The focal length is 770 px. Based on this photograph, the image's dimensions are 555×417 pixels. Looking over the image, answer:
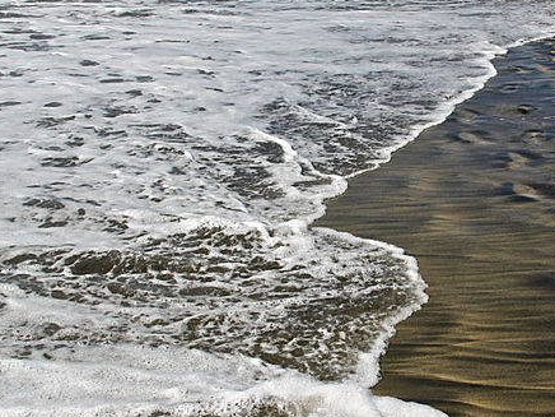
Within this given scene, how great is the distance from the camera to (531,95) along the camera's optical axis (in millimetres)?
5956

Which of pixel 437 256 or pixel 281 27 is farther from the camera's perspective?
pixel 281 27

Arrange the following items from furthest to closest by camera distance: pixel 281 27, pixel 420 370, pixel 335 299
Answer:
pixel 281 27, pixel 335 299, pixel 420 370

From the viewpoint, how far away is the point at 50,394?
8.53ft

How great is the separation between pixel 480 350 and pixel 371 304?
0.51 m

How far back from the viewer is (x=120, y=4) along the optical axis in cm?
1070

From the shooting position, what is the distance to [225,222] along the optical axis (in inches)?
151

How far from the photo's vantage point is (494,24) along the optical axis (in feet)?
29.8

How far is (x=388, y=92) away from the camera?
20.6 ft

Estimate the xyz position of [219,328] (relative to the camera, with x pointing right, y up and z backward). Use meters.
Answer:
(-0.21, -0.44, -2.92)

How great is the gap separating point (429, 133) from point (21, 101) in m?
3.16

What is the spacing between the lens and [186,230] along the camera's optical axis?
376 cm

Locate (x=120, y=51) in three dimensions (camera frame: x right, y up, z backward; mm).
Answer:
(-1553, 1566, -7813)

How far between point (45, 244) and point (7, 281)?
0.36 metres

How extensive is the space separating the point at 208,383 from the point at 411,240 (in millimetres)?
1361

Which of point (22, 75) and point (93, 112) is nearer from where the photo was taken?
point (93, 112)

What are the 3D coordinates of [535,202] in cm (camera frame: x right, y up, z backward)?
(134, 3, -388)

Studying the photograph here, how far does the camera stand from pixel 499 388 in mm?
2464

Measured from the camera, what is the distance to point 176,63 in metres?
7.33

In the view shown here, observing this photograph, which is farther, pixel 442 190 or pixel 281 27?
pixel 281 27

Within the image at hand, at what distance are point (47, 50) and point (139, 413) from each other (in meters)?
6.09

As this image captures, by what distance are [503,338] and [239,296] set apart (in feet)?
3.46

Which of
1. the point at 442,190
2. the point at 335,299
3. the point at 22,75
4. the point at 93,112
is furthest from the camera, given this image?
the point at 22,75
